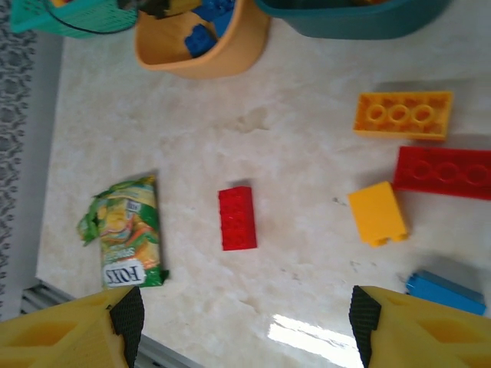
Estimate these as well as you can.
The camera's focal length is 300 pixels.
### Because of the snack packet at column 121, row 216, which side of the frame is the safe lane, left or right?
right

### In the OpenGL convention, where the camera looks down the negative z axis, which object has a z value nearer to zero, the snack packet at column 121, row 216 or the red lego at column 449, row 172?
the red lego

### Does the snack packet at column 121, row 216 fail to be farther from the camera than the red lego at column 449, row 172?
no

### Do you disagree or agree: the gripper isn't to the right of the red lego at column 449, row 172 in the wrist camera image.
agree

